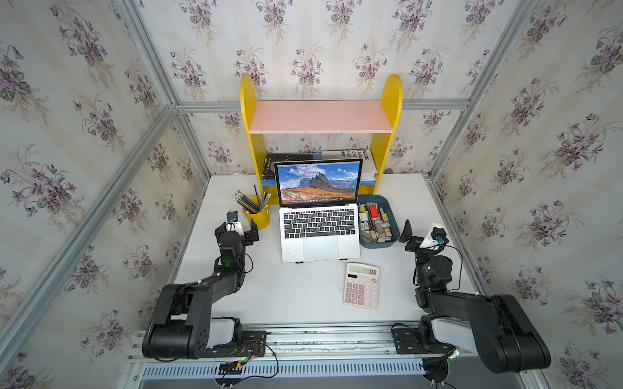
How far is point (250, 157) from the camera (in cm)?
88.0
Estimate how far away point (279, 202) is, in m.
0.894
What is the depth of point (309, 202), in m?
0.903
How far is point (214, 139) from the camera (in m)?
1.122
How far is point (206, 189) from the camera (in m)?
1.167
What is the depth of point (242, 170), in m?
1.248
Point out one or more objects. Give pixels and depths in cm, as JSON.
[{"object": "silver laptop", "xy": [319, 200], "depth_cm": 90.4}, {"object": "white book black lettering", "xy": [369, 171], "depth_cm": 99.5}, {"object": "pink calculator", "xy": [363, 277], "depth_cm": 86.6}, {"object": "yellow pink blue shelf", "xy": [263, 116], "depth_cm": 85.6}, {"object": "black book gold emblem", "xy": [271, 158], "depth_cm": 106.8}]
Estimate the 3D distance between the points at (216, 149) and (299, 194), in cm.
55.4
